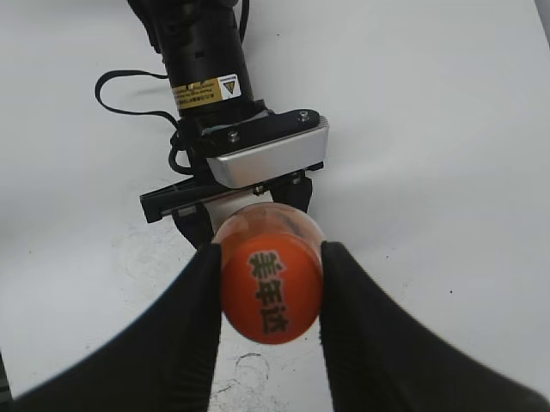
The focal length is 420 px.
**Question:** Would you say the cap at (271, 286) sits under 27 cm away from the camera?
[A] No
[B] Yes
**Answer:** [B] Yes

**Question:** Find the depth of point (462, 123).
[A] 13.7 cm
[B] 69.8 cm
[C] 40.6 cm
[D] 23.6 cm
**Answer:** [C] 40.6 cm

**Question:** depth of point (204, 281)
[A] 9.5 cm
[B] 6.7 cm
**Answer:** [A] 9.5 cm

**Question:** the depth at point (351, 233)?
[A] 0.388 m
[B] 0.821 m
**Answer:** [A] 0.388 m

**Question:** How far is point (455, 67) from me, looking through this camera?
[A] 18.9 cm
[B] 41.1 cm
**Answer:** [B] 41.1 cm

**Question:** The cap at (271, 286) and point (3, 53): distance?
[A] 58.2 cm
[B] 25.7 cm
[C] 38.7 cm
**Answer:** [C] 38.7 cm

